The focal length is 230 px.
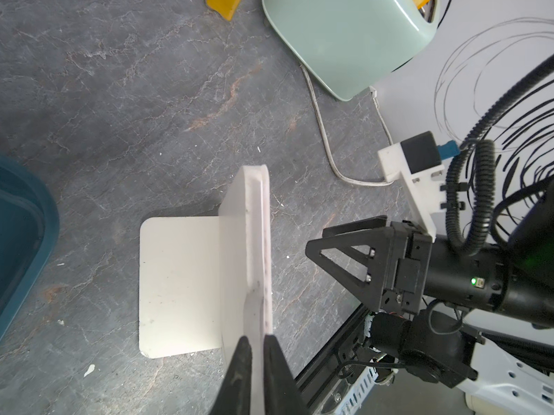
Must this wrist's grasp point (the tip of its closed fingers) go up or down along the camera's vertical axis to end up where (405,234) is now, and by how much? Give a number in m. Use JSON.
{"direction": "up", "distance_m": 0.031}

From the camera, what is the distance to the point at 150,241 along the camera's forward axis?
257 millimetres

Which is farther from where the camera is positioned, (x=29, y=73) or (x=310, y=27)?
(x=310, y=27)

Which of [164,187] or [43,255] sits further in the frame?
[164,187]

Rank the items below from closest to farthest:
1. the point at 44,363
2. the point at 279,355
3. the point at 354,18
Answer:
the point at 279,355, the point at 44,363, the point at 354,18

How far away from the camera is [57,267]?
21.2 centimetres

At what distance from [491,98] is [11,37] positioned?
70.0cm

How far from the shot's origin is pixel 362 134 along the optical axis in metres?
0.51

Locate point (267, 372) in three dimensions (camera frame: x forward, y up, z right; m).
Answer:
(0.071, -0.048, -0.003)

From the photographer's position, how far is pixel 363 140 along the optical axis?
1.670 ft

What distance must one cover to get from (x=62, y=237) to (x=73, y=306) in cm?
6.6

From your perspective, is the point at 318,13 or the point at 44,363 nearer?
the point at 44,363

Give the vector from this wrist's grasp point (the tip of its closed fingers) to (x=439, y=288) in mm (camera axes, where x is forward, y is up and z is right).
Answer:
(124, -16, 150)

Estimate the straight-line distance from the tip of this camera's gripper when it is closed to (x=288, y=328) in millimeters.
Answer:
292

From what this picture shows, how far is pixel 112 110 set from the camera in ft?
0.83

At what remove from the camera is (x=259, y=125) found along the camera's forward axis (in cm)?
36.7

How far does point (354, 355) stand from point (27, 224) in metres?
0.48

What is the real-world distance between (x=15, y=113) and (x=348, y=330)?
0.53m

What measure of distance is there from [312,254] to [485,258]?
0.14 metres

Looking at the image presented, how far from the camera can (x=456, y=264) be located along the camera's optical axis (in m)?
0.21

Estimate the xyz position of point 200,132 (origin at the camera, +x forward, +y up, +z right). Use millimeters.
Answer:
(309, 95, -106)

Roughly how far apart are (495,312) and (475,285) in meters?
0.03

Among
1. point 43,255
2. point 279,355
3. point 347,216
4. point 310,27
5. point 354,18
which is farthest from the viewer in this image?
point 347,216

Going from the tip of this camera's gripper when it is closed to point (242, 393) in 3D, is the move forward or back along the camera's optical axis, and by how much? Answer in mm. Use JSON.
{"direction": "back", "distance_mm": 32}

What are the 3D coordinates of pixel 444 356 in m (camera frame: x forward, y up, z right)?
(0.330, -0.187, 0.222)

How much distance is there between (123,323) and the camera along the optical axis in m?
0.24

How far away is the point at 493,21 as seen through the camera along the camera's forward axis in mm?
427
